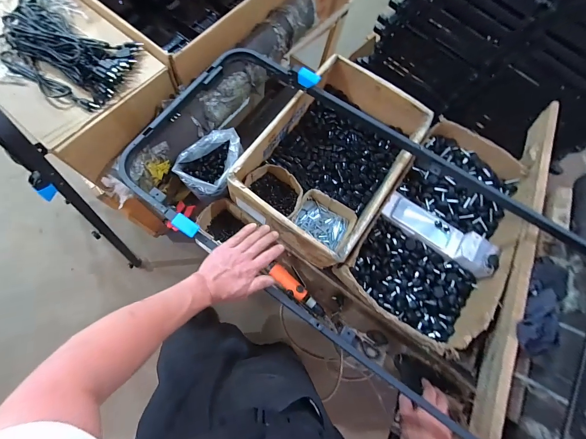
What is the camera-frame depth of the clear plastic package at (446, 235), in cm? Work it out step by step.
Edges: (388, 201), (497, 268)
Actual size across the view ≈ 34.7 cm
Size in pixels = √((497 − 388)² + (268 − 201)²) = 128 px
Focal length ≈ 290 px
Distance = focal length × actual size / size in pixels = 290 × 34.7 / 128 = 78.6 cm
